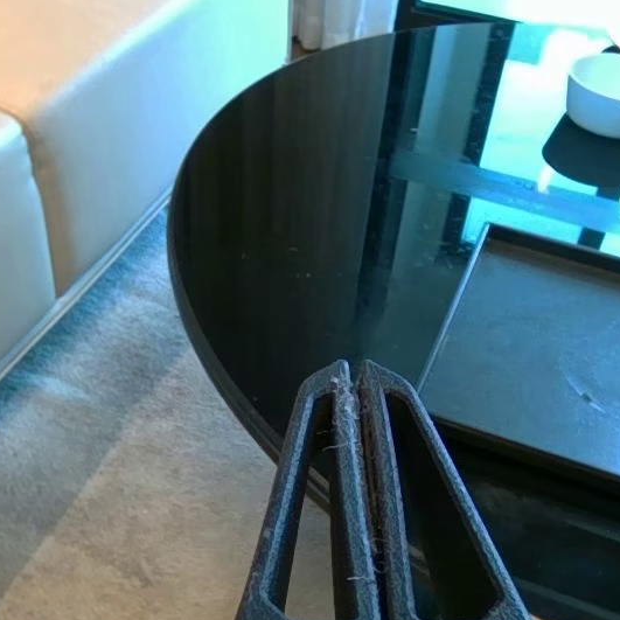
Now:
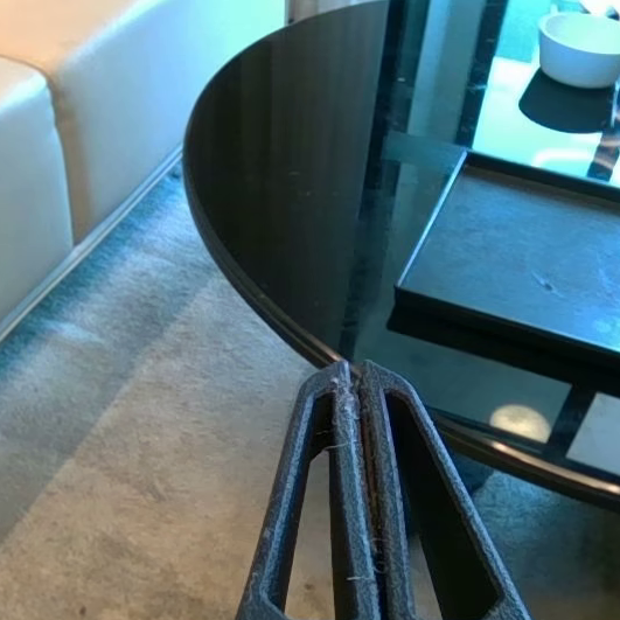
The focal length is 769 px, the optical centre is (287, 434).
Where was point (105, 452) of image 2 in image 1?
[88, 528]
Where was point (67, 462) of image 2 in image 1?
[46, 540]
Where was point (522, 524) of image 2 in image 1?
hidden
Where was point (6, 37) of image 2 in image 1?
out of view
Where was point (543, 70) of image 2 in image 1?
[570, 118]
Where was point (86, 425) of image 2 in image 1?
[69, 496]
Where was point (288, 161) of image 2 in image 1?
[286, 235]
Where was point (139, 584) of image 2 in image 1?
out of view
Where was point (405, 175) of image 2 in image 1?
[419, 251]
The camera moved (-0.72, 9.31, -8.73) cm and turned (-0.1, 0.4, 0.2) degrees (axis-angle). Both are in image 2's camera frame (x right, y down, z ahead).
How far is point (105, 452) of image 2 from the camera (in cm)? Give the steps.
Same point in image 1: (88, 528)
Lens distortion: small
Without the rotation = (88, 528) rotated by (0.1, -0.4, -0.2) degrees = (83, 528)
Disparity in y = 528 - 452 = 76 px
Pixels from centre = 528 - 434 = 94 px
Depth = (focal length * move down - pixels from centre * move ahead) / disparity = (769 * 9.31 - 94 * (-8.73)) / 76 = (7159.39 - (-820.62)) / 76 = 7980.01 / 76 = 105.0 cm
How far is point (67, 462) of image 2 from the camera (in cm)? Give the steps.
Same point in image 1: (46, 540)
Lens distortion: small
Without the rotation = (46, 540) rotated by (0.1, -0.4, -0.2) degrees = (41, 540)
Disparity in y = 540 - 462 = 78 px
Pixels from centre = 540 - 434 = 106 px
Depth = (focal length * move down - pixels from centre * move ahead) / disparity = (769 * 9.31 - 106 * (-8.73)) / 78 = (7159.39 - (-925.38)) / 78 = 8084.77 / 78 = 103.7 cm
